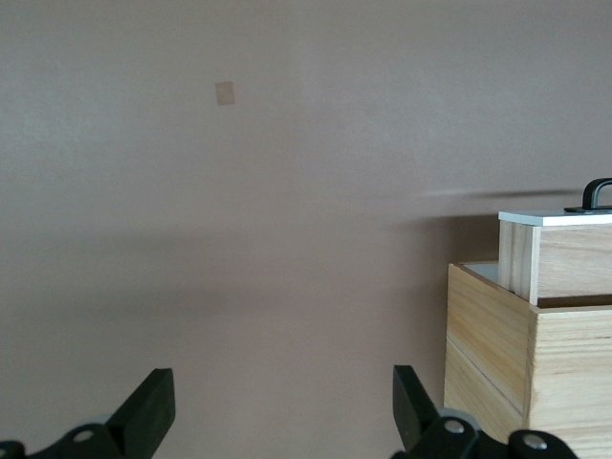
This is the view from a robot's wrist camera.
1. Can the camera see the drawer right now?
Yes
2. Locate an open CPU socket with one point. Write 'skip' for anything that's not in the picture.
skip
